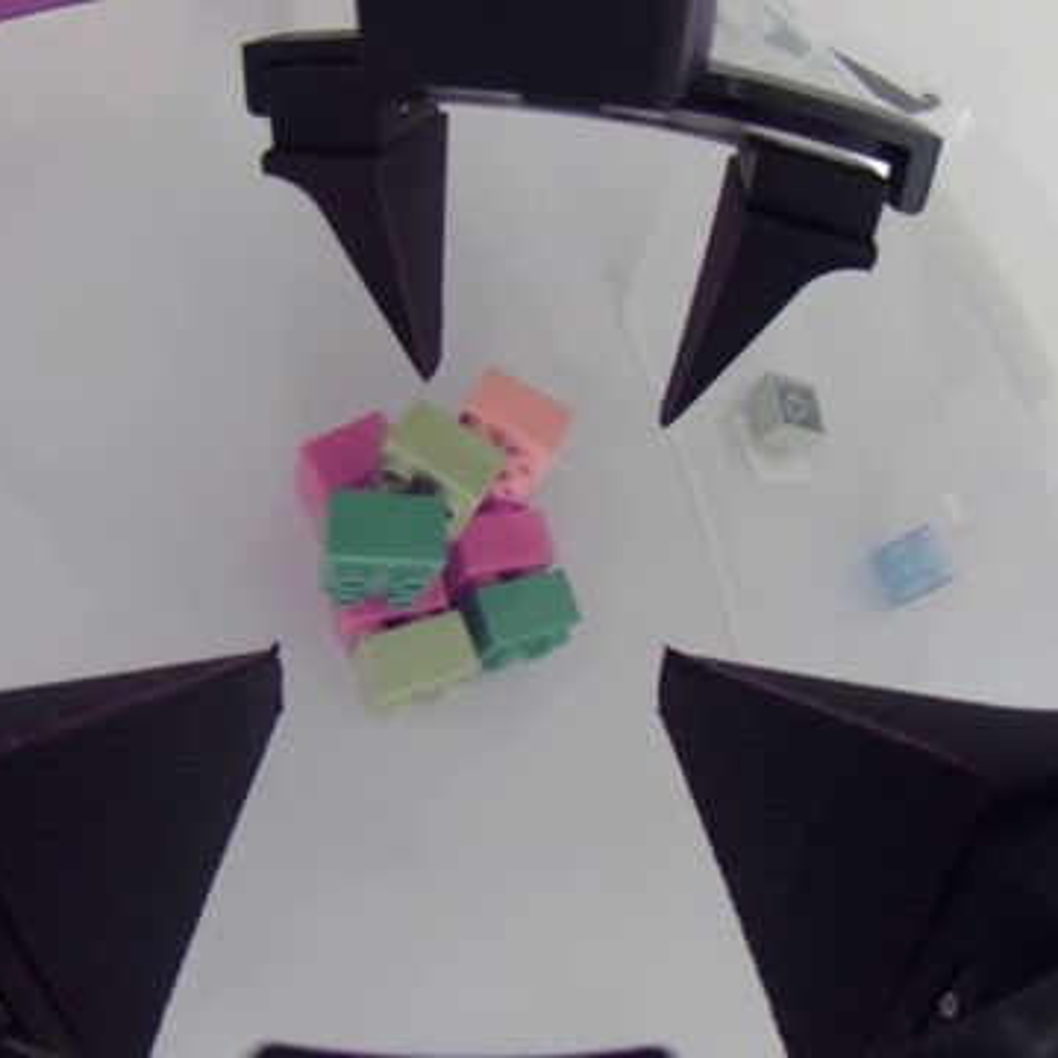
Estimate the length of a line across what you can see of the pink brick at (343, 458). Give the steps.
Real size: about 3.9 cm
Edge pixels: (298, 495), (387, 423)
Size in pixels = sqrt((387 - 298)^2 + (495 - 423)^2) = 114 px
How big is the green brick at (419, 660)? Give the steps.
Real size: about 3.5 cm
Edge pixels: (359, 682), (470, 643)
Size in pixels = sqrt((470 - 359)^2 + (682 - 643)^2) = 118 px
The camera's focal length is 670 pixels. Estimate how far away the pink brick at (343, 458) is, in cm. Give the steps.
Depth = focal length * real size / size in pixels = 670 * 3.9 / 114 = 22.9 cm
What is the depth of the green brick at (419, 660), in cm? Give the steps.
Depth = focal length * real size / size in pixels = 670 * 3.5 / 118 = 19.9 cm
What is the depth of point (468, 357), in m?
0.29
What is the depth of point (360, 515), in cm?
17.2
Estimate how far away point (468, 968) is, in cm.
17.9
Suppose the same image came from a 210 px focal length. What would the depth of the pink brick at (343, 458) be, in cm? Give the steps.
Depth = focal length * real size / size in pixels = 210 * 3.9 / 114 = 7.2 cm
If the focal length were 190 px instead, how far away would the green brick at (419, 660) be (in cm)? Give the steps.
Depth = focal length * real size / size in pixels = 190 * 3.5 / 118 = 5.6 cm
